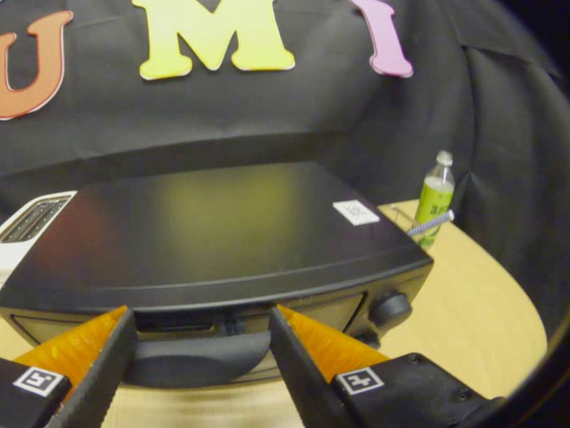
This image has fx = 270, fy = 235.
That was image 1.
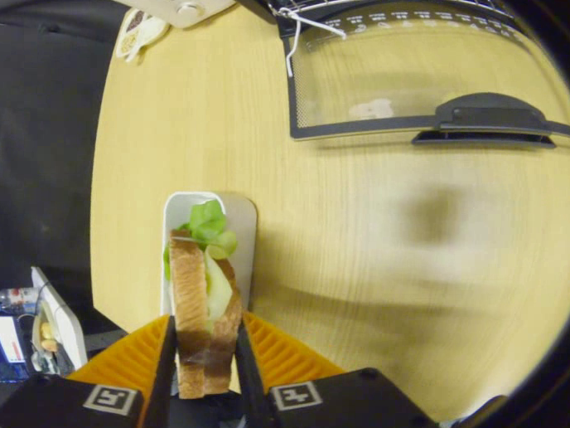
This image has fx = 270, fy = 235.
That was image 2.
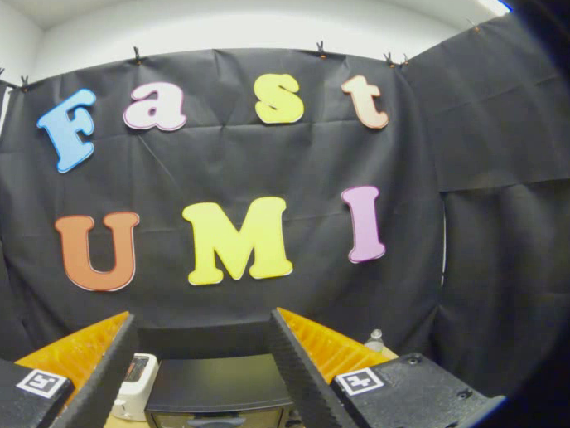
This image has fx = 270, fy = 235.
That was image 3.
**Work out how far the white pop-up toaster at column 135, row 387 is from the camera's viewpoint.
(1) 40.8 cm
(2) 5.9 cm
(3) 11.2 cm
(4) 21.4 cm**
1

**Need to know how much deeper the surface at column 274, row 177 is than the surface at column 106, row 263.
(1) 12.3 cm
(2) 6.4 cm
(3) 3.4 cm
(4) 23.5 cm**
4

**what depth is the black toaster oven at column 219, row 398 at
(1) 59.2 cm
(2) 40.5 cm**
2

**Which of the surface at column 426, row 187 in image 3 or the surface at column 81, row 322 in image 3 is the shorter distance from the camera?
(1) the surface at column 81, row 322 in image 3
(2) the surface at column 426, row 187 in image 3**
1

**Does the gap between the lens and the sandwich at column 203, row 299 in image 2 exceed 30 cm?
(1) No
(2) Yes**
1

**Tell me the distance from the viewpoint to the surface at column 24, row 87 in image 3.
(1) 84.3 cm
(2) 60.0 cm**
2

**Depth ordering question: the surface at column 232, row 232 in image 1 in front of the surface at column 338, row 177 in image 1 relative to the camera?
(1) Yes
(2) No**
1

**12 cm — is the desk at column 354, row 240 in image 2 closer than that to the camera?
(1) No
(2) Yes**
1

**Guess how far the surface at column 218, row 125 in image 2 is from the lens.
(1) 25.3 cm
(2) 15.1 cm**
1

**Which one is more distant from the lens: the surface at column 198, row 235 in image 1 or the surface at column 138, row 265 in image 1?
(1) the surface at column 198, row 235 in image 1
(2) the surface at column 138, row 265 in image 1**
1

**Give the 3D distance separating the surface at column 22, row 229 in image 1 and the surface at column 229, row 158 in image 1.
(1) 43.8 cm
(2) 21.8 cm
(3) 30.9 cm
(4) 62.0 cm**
1

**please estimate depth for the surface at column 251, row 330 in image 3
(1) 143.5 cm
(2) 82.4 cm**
2

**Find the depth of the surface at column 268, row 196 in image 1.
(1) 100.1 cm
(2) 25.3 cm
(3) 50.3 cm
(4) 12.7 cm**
2

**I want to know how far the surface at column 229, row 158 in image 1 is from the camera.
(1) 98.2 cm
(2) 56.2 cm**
2

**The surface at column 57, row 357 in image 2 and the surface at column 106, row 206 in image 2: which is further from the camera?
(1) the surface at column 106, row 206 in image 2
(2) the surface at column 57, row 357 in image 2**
2

